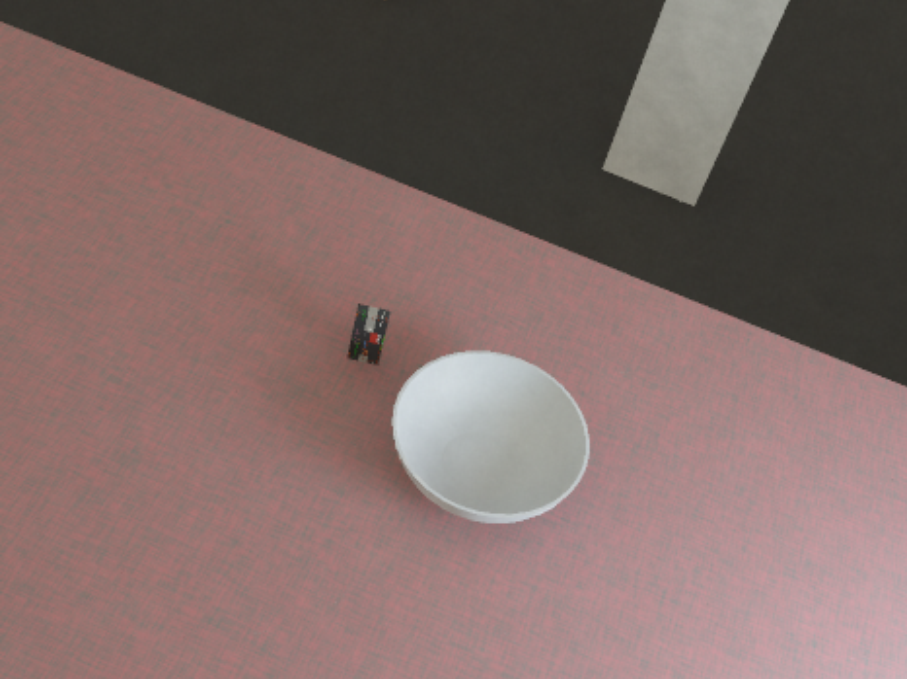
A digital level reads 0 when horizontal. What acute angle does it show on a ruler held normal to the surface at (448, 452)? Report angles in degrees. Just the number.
88
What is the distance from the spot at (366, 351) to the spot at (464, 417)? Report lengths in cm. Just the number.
11
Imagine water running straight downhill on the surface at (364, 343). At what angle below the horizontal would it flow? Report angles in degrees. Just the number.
90
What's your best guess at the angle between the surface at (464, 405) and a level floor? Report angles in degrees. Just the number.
40
